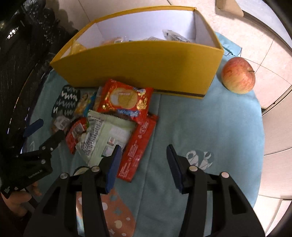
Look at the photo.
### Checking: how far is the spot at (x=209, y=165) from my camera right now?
~0.151 m

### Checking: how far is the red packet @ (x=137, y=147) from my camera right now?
~0.170 m

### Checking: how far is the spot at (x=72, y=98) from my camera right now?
~0.263 m

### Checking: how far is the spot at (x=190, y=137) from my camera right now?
~0.176 m

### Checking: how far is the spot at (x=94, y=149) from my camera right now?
~0.158 m

